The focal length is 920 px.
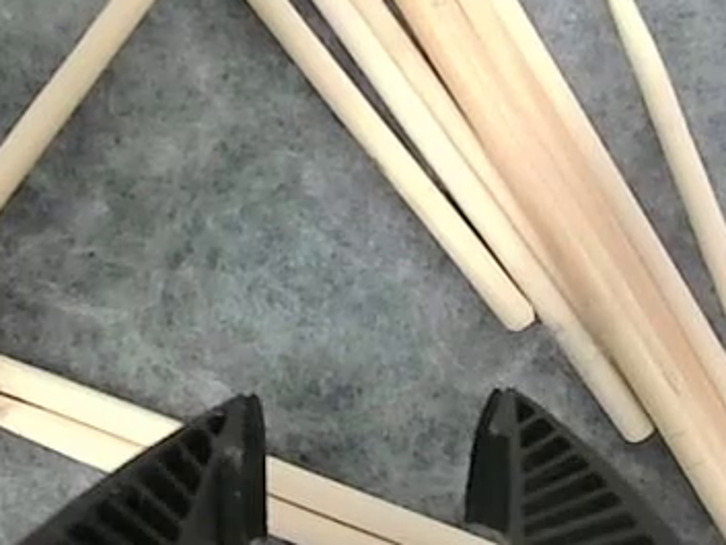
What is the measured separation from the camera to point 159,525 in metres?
0.10

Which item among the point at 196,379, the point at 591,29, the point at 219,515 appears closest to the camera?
the point at 219,515

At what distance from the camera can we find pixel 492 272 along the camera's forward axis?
16.4 cm

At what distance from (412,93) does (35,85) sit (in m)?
0.07

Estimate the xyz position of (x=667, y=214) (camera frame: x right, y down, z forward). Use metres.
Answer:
(0.058, -0.011, 0.180)

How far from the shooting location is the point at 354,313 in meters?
0.16

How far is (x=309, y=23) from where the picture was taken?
0.17m

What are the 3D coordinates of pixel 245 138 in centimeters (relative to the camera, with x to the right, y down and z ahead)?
(-2.1, -2.4, 16.5)

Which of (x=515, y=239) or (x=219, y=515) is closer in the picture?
(x=219, y=515)

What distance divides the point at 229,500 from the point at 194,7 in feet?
0.31

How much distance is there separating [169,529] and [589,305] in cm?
9.1

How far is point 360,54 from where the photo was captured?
169 mm

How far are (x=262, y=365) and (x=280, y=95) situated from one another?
0.05 meters

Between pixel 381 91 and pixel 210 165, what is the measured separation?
3.4cm

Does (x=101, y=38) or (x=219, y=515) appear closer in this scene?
(x=219, y=515)

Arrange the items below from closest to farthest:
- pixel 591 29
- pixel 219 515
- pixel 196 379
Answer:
pixel 219 515
pixel 196 379
pixel 591 29

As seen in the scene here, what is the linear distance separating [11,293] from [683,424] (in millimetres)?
116

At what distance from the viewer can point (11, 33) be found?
0.527 feet

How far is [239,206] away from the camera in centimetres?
16.2

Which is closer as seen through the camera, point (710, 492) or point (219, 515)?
point (219, 515)

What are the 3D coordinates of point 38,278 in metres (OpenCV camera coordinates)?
(-0.054, 0.001, 0.152)

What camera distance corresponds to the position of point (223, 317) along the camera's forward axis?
0.516 feet

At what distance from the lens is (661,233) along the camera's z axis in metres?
0.18
